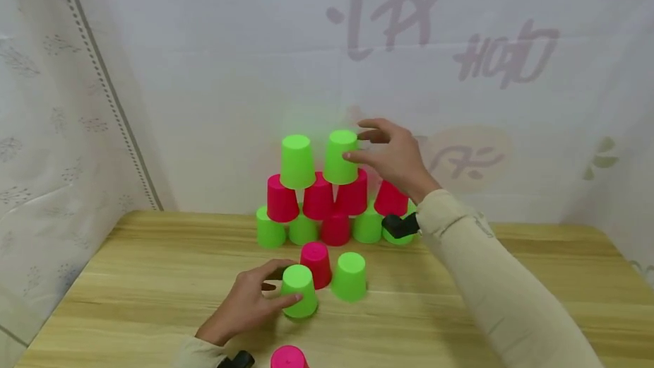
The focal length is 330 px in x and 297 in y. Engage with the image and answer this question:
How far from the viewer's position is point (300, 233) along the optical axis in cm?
64.3

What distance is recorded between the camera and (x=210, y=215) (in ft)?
2.334

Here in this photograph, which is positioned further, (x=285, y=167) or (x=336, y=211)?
(x=336, y=211)

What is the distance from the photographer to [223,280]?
1.889 ft

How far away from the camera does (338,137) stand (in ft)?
1.717

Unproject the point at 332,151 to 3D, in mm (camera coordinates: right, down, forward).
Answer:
(8, -57, 532)

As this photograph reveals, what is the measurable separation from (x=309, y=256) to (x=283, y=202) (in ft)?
0.372

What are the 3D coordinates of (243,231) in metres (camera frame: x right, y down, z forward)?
(-0.176, 0.111, 0.677)

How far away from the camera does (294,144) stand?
1.639 feet

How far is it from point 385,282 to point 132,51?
584 millimetres

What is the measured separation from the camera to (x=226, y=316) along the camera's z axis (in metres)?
0.410

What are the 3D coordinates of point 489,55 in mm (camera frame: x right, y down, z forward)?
(231, -204, 503)

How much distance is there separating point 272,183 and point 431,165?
295 mm

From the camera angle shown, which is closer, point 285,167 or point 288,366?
point 288,366

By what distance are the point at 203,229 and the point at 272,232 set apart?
159mm

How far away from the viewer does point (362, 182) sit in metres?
0.593

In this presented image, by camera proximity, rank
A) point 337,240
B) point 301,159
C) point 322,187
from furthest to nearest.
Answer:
point 337,240
point 322,187
point 301,159

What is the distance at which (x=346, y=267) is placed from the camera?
1.704 ft

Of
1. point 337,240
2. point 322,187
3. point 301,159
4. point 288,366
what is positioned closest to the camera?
point 288,366

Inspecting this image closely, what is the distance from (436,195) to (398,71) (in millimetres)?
224

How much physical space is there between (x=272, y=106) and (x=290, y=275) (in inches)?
11.20

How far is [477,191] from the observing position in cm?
66.4

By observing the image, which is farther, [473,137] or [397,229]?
[473,137]
